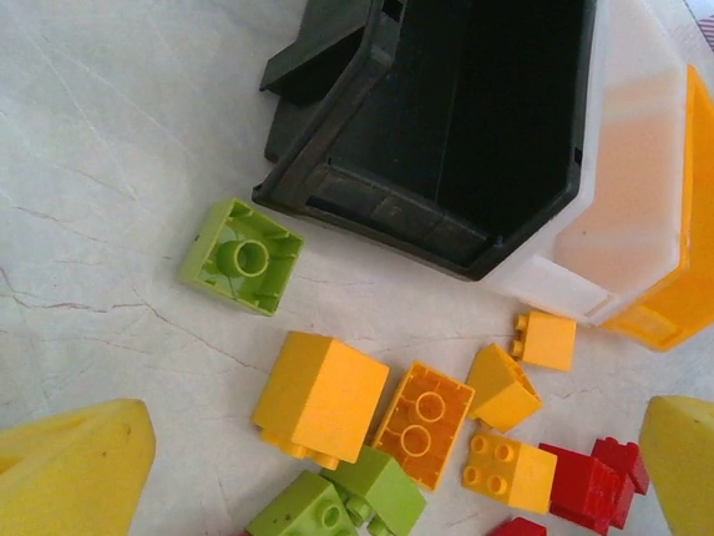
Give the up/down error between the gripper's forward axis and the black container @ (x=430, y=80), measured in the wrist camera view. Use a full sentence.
In the eye-in-hand camera, the up/down gap between the gripper's aim and the black container is 3.3 centimetres up.

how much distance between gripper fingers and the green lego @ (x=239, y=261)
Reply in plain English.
Straight-line range from the fingertips to the green lego @ (x=239, y=261): 10.4 centimetres.

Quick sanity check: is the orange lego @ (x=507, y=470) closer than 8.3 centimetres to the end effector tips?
no

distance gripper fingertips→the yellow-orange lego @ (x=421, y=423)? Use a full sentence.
Distance from the claw tips to the yellow-orange lego @ (x=421, y=423) is estimated at 13.9 centimetres.

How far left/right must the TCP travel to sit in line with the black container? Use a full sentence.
With respect to the gripper tips, the lateral displacement of the black container is 2.1 centimetres to the right.

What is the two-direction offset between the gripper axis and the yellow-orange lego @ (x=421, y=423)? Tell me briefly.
You'd move 1.3 centimetres to the right and 10.0 centimetres down.

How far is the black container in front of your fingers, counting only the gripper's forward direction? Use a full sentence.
The forward distance from the fingertips along the tool axis to the black container is 20.9 centimetres.

